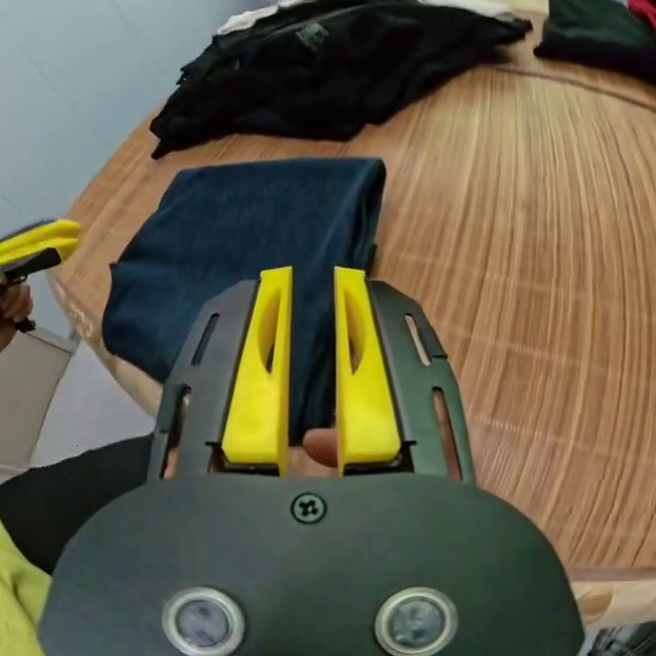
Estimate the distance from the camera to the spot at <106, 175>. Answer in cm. ~87.4 cm
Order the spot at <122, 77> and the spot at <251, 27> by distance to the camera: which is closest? the spot at <251, 27>
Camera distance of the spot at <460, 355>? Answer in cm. ~33.3 cm
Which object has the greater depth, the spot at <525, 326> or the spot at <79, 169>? the spot at <79, 169>
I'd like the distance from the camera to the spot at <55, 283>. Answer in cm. ~74.8 cm
